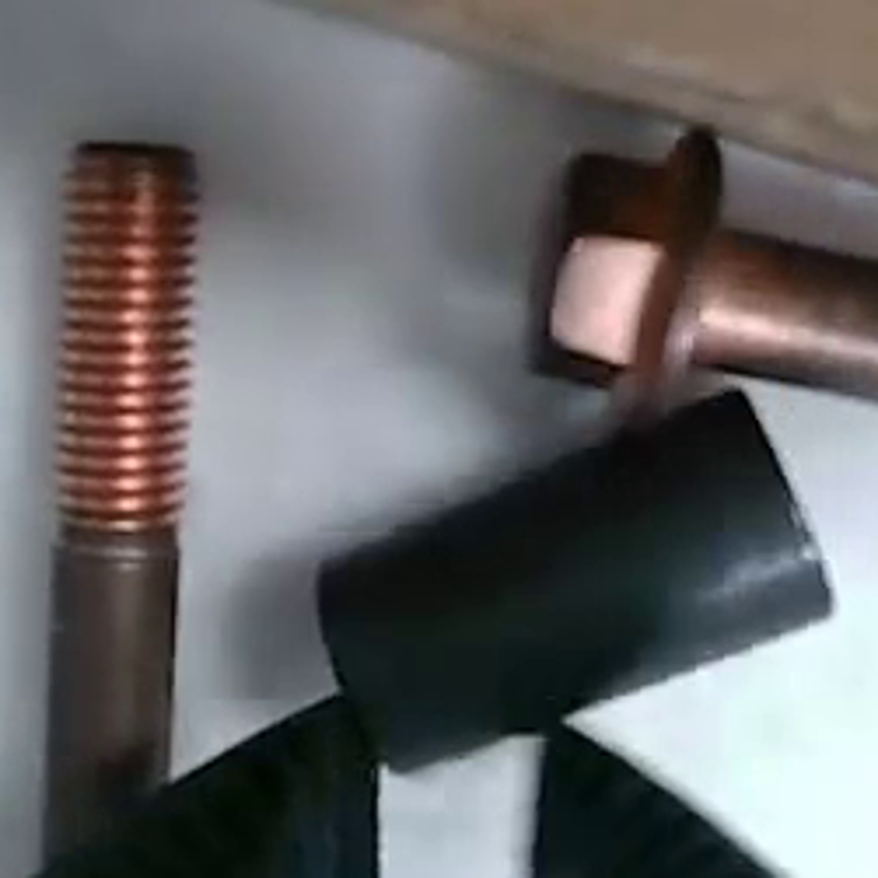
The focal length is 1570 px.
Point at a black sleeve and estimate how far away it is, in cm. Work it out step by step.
Position in the image: (578, 575)
Edges: (338, 676), (793, 494)
Size in the image = sqrt((793 - 338)^2 + (676 - 494)^2) = 490 px
True size ≈ 3.7 cm
Distance = focal length * true size / size in the image = 1570 * 3.7 / 490 = 11.9 cm
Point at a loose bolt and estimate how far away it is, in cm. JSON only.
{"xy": [120, 445], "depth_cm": 11.6}
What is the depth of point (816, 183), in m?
0.115
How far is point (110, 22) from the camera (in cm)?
11.9
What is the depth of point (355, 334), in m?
0.124
